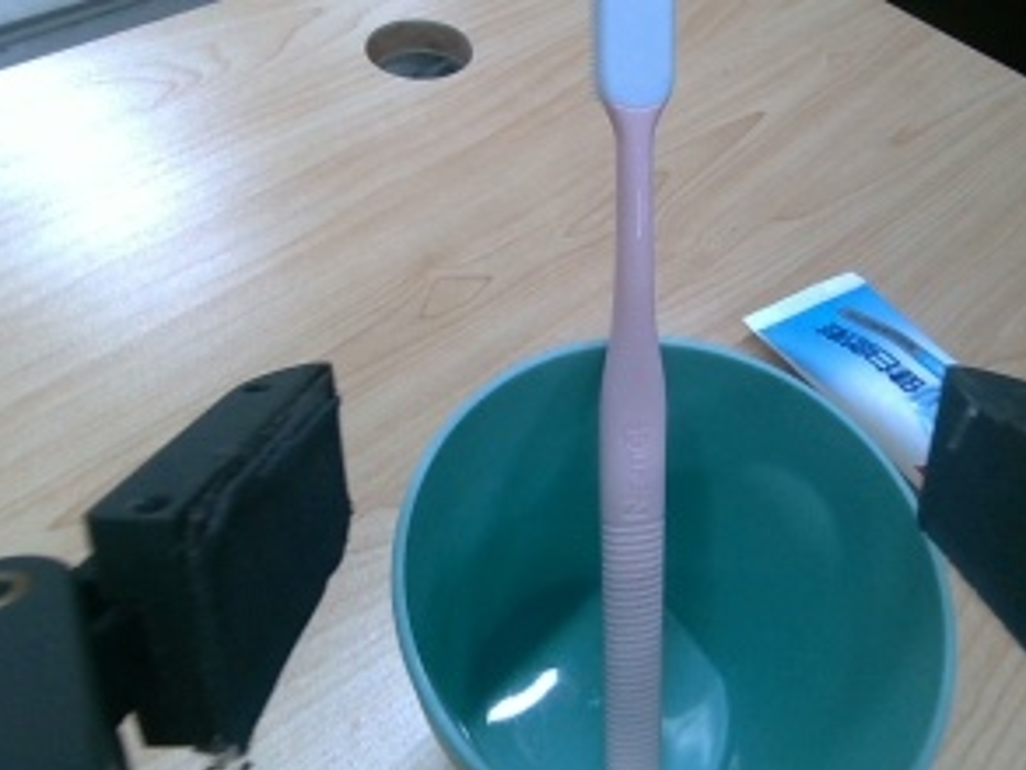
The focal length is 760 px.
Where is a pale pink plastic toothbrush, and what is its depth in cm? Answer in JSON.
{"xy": [635, 439], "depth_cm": 13.8}
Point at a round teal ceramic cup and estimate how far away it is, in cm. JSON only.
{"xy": [758, 579], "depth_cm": 17.2}
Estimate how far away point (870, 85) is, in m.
0.381
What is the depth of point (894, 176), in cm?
34.3
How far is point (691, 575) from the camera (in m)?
0.191
